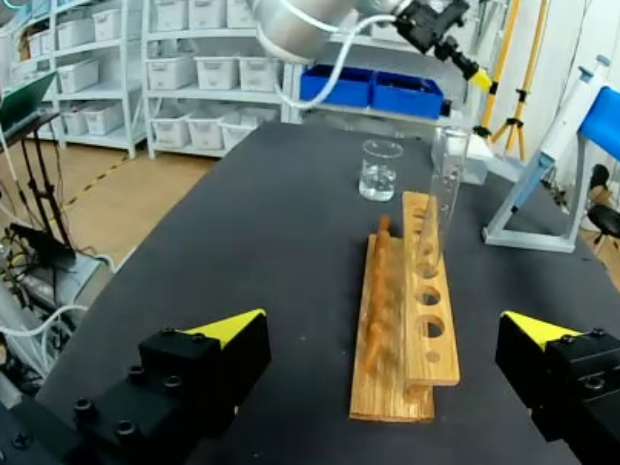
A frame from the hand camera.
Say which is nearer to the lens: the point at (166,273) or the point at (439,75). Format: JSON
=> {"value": "point at (166,273)"}
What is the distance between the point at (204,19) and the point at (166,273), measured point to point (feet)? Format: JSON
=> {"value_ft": 6.5}
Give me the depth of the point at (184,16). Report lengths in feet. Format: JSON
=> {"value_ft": 5.7}
